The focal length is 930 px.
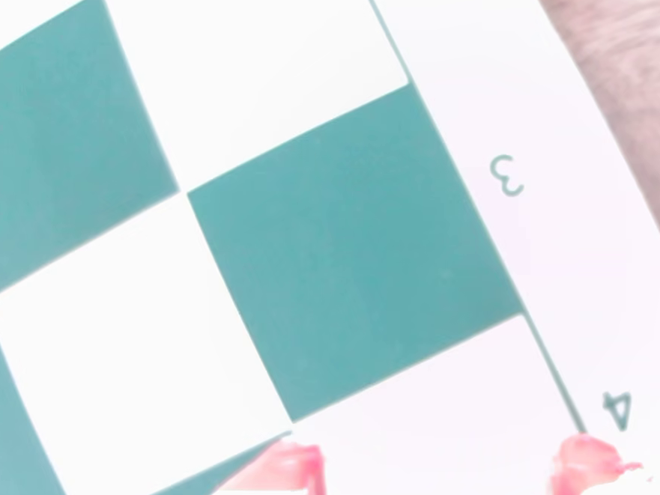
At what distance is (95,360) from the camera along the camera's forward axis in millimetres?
134

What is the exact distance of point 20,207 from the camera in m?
0.137

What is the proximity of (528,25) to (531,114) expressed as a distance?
0.045 feet

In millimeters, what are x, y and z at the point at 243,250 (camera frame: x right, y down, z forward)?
(-13, 0, 133)

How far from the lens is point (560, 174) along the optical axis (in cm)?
13.0

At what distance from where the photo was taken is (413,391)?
5.09 inches

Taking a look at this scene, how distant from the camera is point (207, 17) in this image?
137mm

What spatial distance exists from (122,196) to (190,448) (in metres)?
0.039

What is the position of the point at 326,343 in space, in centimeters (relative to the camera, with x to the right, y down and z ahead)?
(-0.1, 1.4, 13.1)

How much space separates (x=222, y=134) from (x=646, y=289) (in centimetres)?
6.6

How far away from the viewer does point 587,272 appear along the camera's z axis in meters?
0.128

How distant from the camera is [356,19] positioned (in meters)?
0.135

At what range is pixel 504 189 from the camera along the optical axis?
0.428 ft

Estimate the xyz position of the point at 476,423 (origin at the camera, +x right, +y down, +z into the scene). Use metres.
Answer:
(0.020, 0.025, 0.128)

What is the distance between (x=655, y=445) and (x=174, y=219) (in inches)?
3.05

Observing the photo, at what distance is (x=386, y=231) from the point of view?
0.432 feet

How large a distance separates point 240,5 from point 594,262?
65mm
